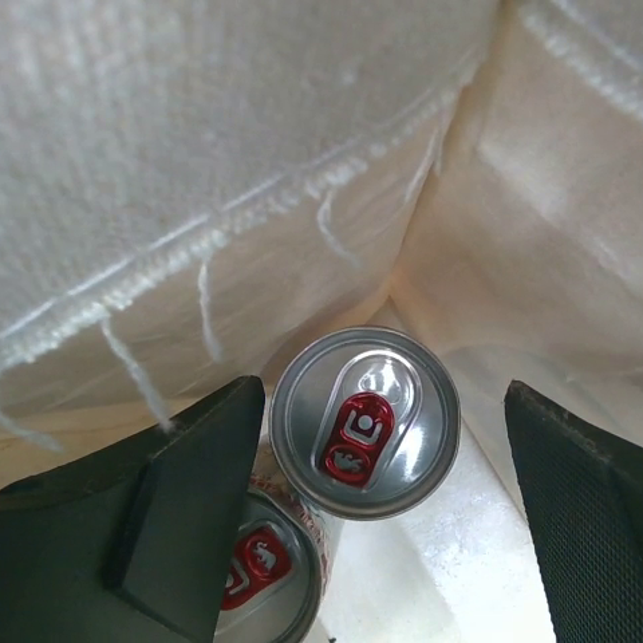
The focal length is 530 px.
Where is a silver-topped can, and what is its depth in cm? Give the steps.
Position in the image: (363, 409)
Opposite edges: (364, 327), (364, 519)
Apparent span = 519 - 327 = 192 px
Real span ~ 5.0 cm
Distance from the camera = focal length * real span / apparent span = 530 * 5.0 / 192 = 13.8 cm
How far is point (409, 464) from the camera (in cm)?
13.8
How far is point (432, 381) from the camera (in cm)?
13.8
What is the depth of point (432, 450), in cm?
13.8
